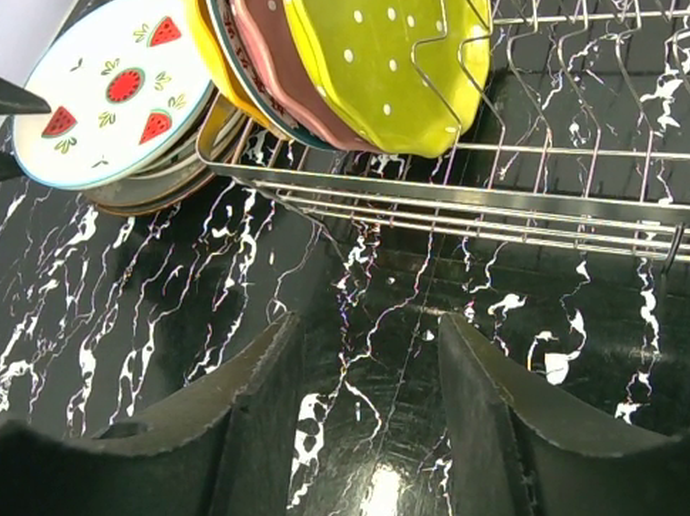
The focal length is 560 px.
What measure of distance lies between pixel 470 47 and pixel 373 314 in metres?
0.204

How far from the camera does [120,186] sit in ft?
1.562

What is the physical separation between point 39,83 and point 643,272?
1.719 feet

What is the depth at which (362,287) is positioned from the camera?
388 millimetres

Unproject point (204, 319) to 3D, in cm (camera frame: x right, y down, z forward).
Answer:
(-10.7, 4.7, 43.5)

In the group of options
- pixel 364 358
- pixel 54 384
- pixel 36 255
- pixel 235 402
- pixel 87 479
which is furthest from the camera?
pixel 36 255

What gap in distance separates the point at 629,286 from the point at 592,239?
0.112 feet

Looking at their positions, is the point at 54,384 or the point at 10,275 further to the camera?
the point at 10,275

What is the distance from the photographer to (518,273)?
1.129ft

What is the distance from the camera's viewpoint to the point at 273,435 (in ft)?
0.352

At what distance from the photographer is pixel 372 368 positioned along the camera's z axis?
1.180 ft

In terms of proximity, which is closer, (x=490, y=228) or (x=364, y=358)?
(x=490, y=228)

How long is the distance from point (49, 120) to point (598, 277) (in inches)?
18.42

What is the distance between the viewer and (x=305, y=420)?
36.5cm

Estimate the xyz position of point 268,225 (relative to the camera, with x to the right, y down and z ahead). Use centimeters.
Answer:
(-6.0, -2.6, 44.7)

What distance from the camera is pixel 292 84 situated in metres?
0.309

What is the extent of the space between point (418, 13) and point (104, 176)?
26.4cm

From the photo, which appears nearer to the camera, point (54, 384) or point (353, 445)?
point (353, 445)

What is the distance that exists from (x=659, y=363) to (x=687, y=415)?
0.030 m

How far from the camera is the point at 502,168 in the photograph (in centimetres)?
37.9

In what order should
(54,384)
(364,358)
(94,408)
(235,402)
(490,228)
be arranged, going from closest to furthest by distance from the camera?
(235,402) < (490,228) < (364,358) < (94,408) < (54,384)

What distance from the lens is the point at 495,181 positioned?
37.8 cm

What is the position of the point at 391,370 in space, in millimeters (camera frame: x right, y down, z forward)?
(30, 71, 354)
